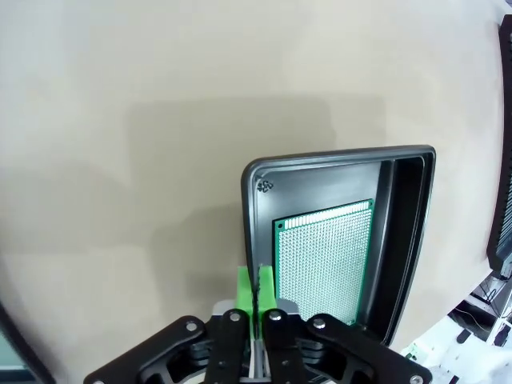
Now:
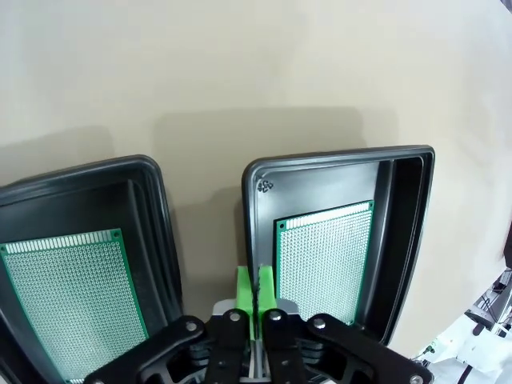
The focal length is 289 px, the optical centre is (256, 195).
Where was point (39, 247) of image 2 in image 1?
out of view
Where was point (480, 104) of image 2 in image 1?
[409, 74]
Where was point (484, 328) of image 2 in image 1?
[470, 334]
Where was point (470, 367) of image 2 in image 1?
[455, 377]
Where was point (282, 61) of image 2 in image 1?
[53, 80]
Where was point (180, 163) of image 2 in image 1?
out of view
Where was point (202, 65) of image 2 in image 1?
out of view
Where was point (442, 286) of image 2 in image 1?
hidden
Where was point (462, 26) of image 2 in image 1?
out of view
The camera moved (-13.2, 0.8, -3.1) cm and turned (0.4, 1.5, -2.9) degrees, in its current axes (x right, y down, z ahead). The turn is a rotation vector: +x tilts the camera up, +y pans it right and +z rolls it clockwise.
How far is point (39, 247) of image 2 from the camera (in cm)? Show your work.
Match in image 1: out of view, so can't triangulate
Depth by eye ≈ 12.6 cm
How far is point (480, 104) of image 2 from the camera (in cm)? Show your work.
Match in image 1: (409, 74)
Lens distortion: too large to triangulate
Depth by eye ≈ 26.6 cm
